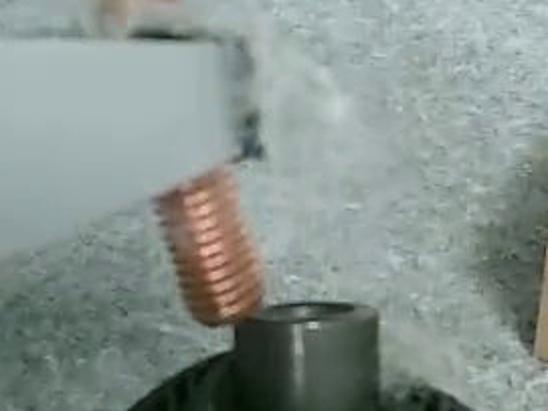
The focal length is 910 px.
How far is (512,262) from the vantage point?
0.924 feet

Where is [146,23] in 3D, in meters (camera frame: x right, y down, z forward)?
(-0.013, -0.019, 0.097)

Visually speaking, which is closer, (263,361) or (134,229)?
(263,361)

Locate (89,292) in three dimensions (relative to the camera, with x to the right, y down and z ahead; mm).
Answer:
(-57, 27, 290)

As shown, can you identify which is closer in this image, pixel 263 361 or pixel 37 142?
pixel 37 142

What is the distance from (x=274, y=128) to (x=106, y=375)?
0.591ft

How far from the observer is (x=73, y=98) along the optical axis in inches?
2.96

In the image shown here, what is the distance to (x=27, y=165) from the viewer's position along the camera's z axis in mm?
71

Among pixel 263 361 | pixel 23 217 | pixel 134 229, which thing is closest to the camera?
pixel 23 217

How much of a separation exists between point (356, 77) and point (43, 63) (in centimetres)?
30.3

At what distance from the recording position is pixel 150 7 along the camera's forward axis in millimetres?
98

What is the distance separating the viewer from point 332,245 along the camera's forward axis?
29.5cm

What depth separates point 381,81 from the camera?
0.365 meters

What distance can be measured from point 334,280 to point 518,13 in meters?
0.180

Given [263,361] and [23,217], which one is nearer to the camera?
[23,217]

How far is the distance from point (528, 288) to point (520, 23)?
160 mm

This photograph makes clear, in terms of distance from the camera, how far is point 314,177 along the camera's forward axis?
0.323 meters

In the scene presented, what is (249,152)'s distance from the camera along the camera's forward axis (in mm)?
101

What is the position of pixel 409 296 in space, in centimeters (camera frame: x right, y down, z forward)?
(4.1, 2.8, 27.5)

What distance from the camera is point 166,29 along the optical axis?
0.097 m

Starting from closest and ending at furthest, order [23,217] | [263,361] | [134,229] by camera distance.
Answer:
1. [23,217]
2. [263,361]
3. [134,229]

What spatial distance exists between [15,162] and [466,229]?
24.1cm

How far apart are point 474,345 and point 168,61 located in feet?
0.625
